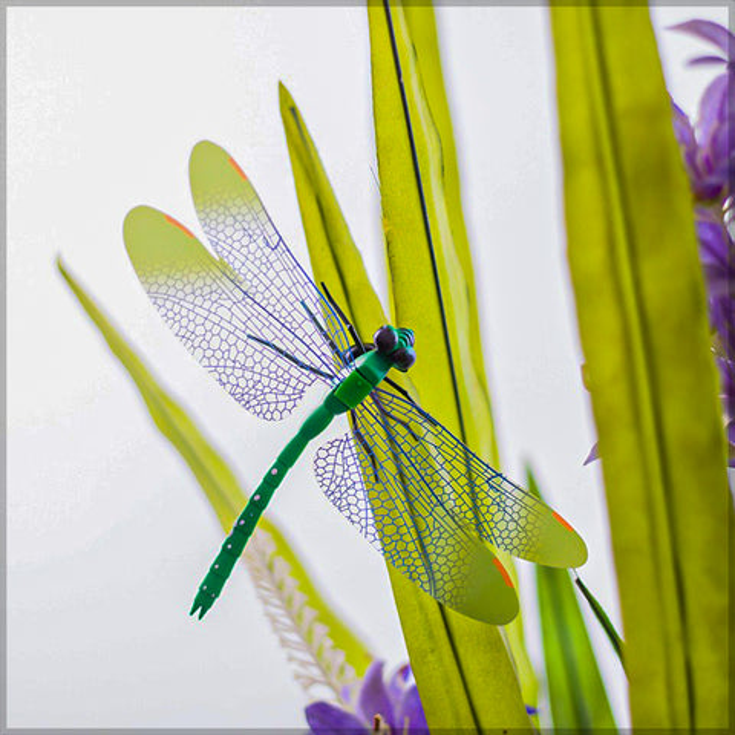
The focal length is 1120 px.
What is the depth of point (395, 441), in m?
0.231
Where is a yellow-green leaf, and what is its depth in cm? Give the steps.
Pixel: (460, 242)
Edge pixels: (423, 9), (533, 702)
Size in the image = sqrt((533 - 423)^2 + (702 - 9)^2) = 702 px
Actual size: about 15.1 cm
Distance from the camera = focal length * actual size / size in the image = 1120 * 15.1 / 702 = 24.1 cm
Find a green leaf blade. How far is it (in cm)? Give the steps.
Pixel: (213, 466)
Edge pixels: (62, 264), (360, 672)
Size in the image = sqrt((360 - 62)^2 + (672 - 264)^2) = 505 px
Actual size: about 12.0 cm
Distance from the camera = focal length * actual size / size in the image = 1120 * 12.0 / 505 = 26.6 cm
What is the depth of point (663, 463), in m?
0.193
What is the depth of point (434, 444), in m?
0.225
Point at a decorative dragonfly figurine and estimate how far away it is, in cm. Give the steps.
Pixel: (326, 349)
Edge pixels: (147, 207), (515, 611)
Size in the image = sqrt((515 - 147)^2 + (611 - 207)^2) = 546 px
Actual size: about 11.6 cm
Distance from the camera = focal length * actual size / size in the image = 1120 * 11.6 / 546 = 23.8 cm
